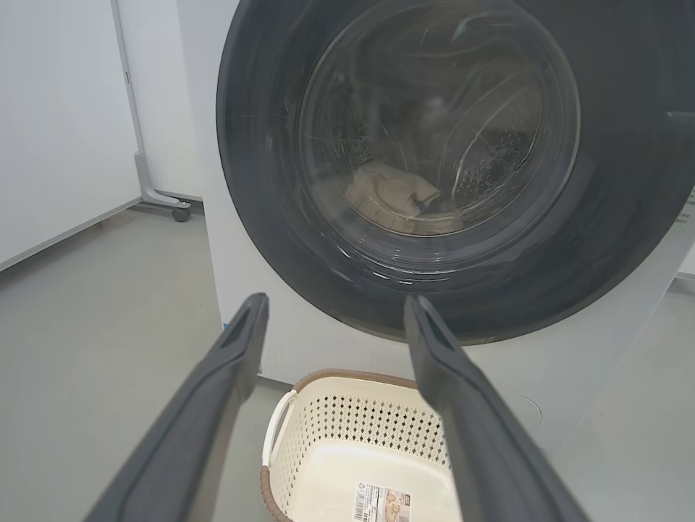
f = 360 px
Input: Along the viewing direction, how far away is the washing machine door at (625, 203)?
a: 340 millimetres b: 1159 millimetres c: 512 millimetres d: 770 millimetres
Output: a
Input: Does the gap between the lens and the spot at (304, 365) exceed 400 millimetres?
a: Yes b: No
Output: a
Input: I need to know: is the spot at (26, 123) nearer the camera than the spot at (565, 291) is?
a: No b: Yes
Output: a
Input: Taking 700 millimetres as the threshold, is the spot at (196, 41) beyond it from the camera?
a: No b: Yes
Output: a
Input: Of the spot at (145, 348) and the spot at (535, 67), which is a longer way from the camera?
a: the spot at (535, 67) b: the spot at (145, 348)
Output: b
